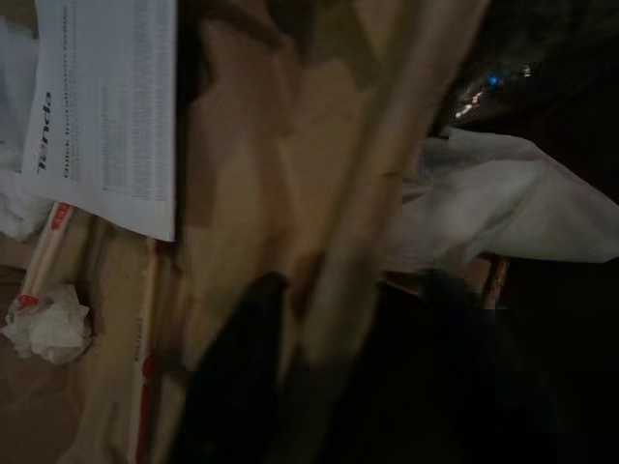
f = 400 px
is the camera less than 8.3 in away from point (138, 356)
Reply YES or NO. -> YES
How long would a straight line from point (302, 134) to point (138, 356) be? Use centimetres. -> 10.2 cm
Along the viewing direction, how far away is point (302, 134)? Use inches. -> 4.6 in
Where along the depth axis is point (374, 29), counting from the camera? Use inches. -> 3.8 in
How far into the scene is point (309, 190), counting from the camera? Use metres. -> 0.115 m
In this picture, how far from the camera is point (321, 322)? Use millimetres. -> 98 mm
